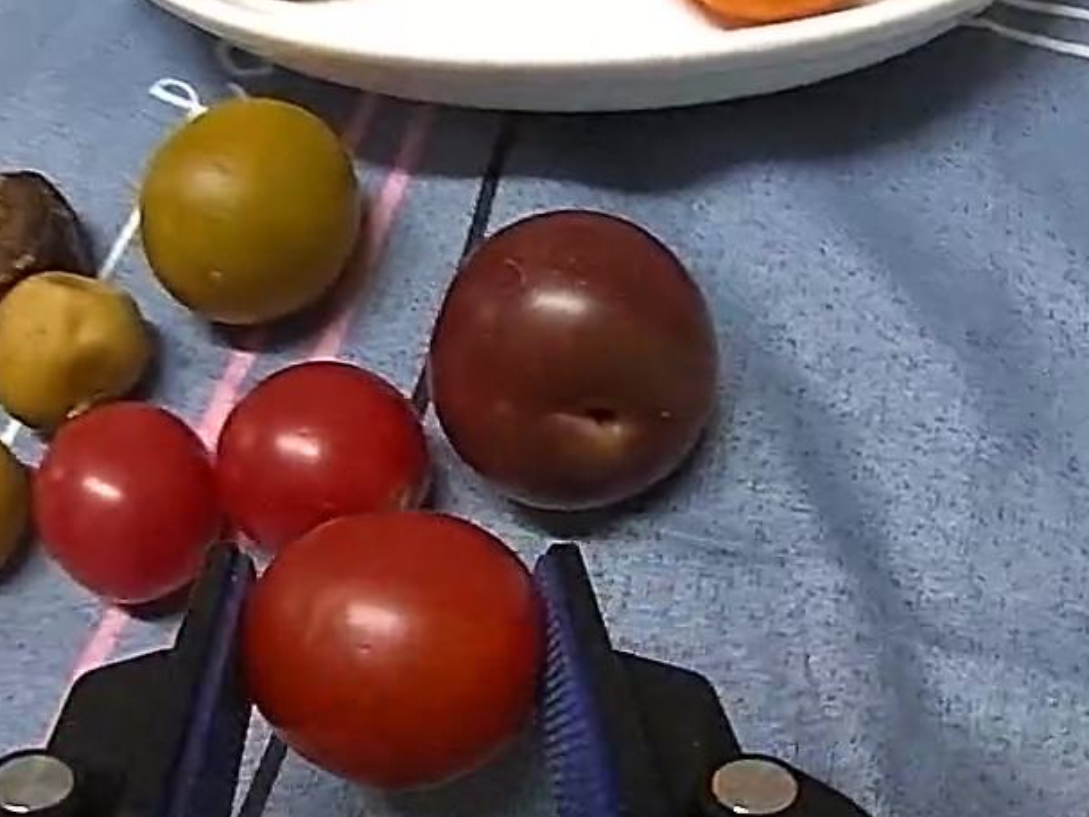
[request] Suppose a cable pulls the red tomato located at x=392, y=649 and the green fruit located at x=252, y=212 toward the lens at the same speed. Does the green fruit located at x=252, y=212 arrive first?
[reply] No.
[request] Compared with the green fruit located at x=252, y=212, does the red tomato located at x=392, y=649 have more room between it and the photo's bottom edge?
[reply] No.
[request] A person faces the camera. To push the dark plum located at x=574, y=356 toward the red tomato located at x=392, y=649, which way should they slide it, their right or left?
[reply] Right.
[request] Which way, left or right in the camera's view, would the dark plum located at x=574, y=356 move if kicked on the side turned away from the green fruit located at x=252, y=212?
[reply] Left.
[request] If a fog effect that thickens with distance were added to this image, which of the red tomato located at x=392, y=649 or the green fruit located at x=252, y=212 would look more washed out?
[reply] The green fruit.
